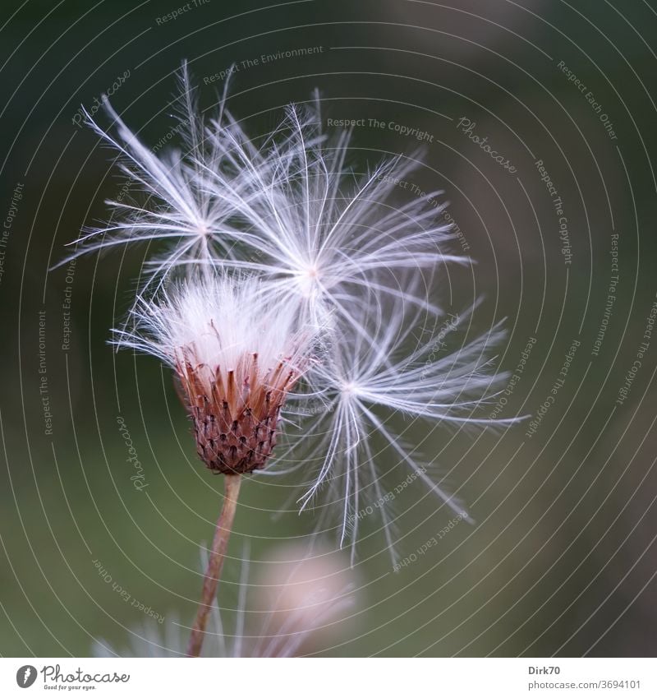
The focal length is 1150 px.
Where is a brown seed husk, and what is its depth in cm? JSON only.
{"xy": [235, 412], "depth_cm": 11.4}
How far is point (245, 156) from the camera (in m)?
0.137
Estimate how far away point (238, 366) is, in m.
0.116
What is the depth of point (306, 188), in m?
0.138
